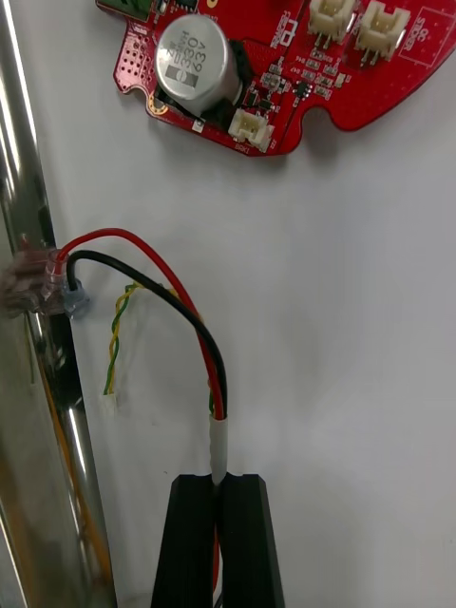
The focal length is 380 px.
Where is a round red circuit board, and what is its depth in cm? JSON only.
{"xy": [285, 66], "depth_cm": 8.3}
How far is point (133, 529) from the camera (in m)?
0.141
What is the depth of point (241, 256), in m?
0.107
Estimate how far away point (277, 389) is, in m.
0.117
